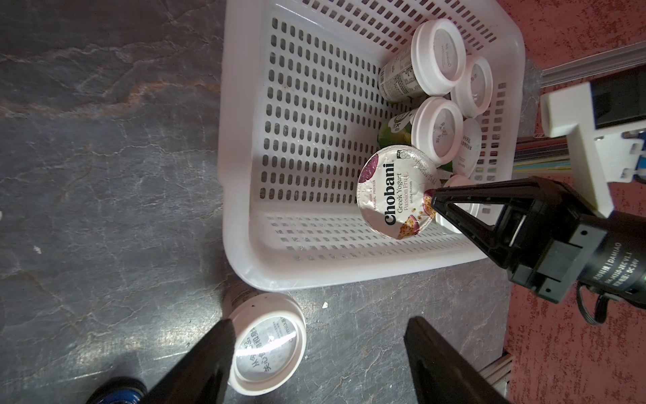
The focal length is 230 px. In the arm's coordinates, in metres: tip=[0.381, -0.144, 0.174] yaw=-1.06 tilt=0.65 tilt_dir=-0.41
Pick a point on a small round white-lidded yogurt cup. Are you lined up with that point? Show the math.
Small round white-lidded yogurt cup: at (267, 318)
Spot straight below the gripper: (275, 279)
Gap right in the picture ≈ 0.003 m
Gap up in the picture ≈ -0.040 m
Picture right, in the arm's axes = (cos(yaw), sin(yaw)) = (cos(-1.06), sin(-1.06)) = (0.489, -0.872)
Picture up, in the arm's axes = (-sin(yaw), cos(yaw)) = (0.872, 0.489)
Move = gap right * picture right + gap up * picture up = 0.003 * (0.489, -0.872) + (-0.040) * (0.872, 0.489) = (-0.033, -0.022) m
Target = tip + move = (0.381, -0.144) + (-0.033, -0.022) = (0.348, -0.166) m
Length of the move = sqrt((-0.033)^2 + (-0.022)^2) = 0.040 m
Lined up (within 0.02 m)? 0.040 >= 0.02, so no
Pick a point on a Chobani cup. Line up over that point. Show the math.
Chobani cup: at (398, 184)
Spot straight below the gripper: (275, 279)
Gap right in the picture ≈ 0.147 m
Gap up in the picture ≈ 0.052 m
Picture right, in the arm's axes = (cos(yaw), sin(yaw)) = (cos(-1.06), sin(-1.06)) = (0.489, -0.872)
Picture up, in the arm's axes = (-sin(yaw), cos(yaw)) = (0.872, 0.489)
Move = gap right * picture right + gap up * picture up = 0.147 * (0.489, -0.872) + 0.052 * (0.872, 0.489) = (0.117, -0.103) m
Target = tip + move = (0.381, -0.144) + (0.117, -0.103) = (0.498, -0.247) m
Length of the move = sqrt(0.117^2 + (-0.103)^2) = 0.156 m
Lined up to begin with (within 0.02 m)? 0.156 >= 0.02, so no
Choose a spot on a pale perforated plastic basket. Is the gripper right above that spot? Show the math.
Pale perforated plastic basket: at (303, 110)
Spot straight below the gripper: (275, 279)
Gap right in the picture ≈ 0.071 m
Gap up in the picture ≈ 0.128 m
Picture right, in the arm's axes = (cos(yaw), sin(yaw)) = (cos(-1.06), sin(-1.06)) = (0.489, -0.872)
Picture up, in the arm's axes = (-sin(yaw), cos(yaw)) = (0.872, 0.489)
Move = gap right * picture right + gap up * picture up = 0.071 * (0.489, -0.872) + 0.128 * (0.872, 0.489) = (0.146, 0.001) m
Target = tip + move = (0.381, -0.144) + (0.146, 0.001) = (0.527, -0.143) m
Length of the move = sqrt(0.146^2 + 0.001^2) = 0.146 m
Lined up (within 0.02 m)? 0.146 >= 0.02, so no
